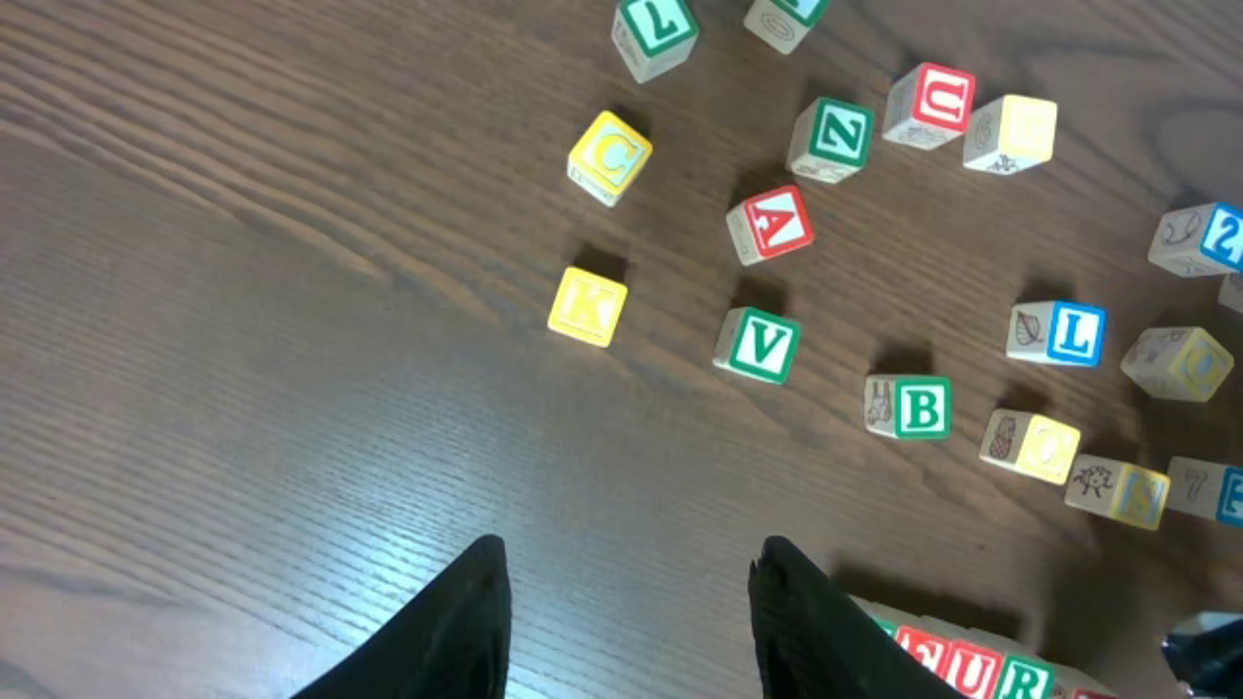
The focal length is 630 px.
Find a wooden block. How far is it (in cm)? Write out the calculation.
Position in the image: (935, 94)
Endpoints: (919, 148), (939, 67)
Size in the image = √((939 − 919)² + (148 − 67)²) = 83 px
Real size ≈ 4.0 cm
Distance = focal length × real size / size in the image = 630 × 4.0 / 83 = 30.4 cm
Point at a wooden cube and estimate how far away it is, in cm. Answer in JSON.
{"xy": [1175, 362], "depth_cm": 32.9}
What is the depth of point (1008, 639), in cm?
35.1
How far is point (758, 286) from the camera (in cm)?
33.3
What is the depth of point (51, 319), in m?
0.29
